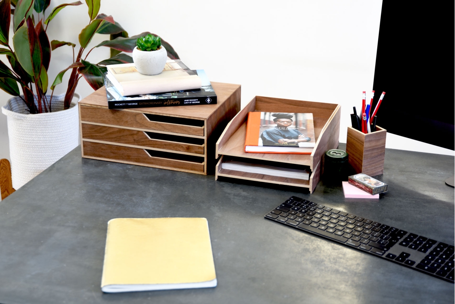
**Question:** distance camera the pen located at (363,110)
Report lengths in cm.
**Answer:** Approximately 159 centimeters.

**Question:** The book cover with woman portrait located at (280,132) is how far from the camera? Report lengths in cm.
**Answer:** The camera is 163 centimeters from the book cover with woman portrait located at (280,132).

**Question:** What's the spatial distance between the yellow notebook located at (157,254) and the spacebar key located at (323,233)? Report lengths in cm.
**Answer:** Just about 33 centimeters.

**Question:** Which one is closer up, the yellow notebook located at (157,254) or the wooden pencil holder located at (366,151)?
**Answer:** It looks like the yellow notebook is nearer.

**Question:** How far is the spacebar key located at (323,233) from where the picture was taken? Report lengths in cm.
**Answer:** Approximately 140 centimeters.

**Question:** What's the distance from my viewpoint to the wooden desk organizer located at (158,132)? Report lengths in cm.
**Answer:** Maybe 164 centimeters.

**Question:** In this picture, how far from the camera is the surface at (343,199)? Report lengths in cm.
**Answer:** I'd estimate 153 centimeters.

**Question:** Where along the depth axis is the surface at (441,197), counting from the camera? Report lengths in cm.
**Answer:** 155 centimeters from the camera.

